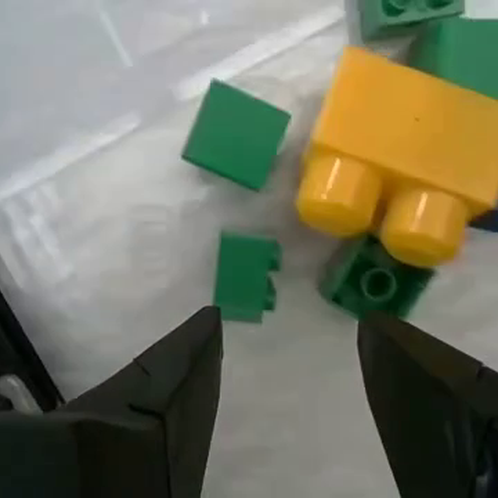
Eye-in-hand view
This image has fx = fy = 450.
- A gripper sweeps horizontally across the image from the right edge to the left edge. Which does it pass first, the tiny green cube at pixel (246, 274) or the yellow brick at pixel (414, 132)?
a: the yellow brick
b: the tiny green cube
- a
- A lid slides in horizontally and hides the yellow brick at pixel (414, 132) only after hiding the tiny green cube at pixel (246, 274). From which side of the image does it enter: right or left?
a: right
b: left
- b
